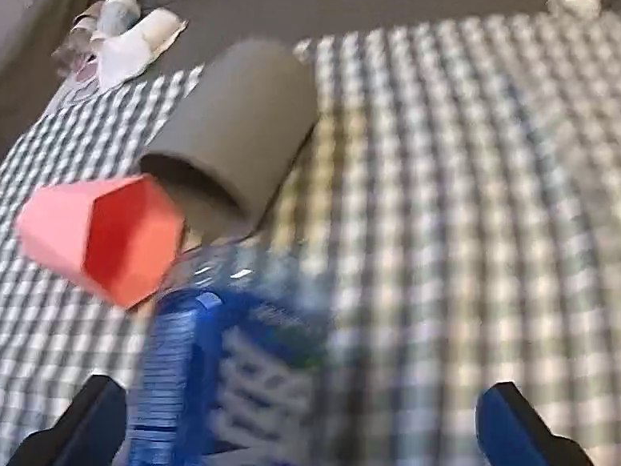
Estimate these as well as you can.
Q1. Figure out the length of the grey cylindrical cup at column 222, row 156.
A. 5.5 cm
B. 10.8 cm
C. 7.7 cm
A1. B. 10.8 cm

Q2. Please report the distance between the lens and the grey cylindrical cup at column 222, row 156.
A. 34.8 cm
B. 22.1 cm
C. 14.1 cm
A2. B. 22.1 cm

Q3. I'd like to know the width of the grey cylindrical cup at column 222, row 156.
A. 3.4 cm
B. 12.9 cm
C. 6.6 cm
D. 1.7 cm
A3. C. 6.6 cm

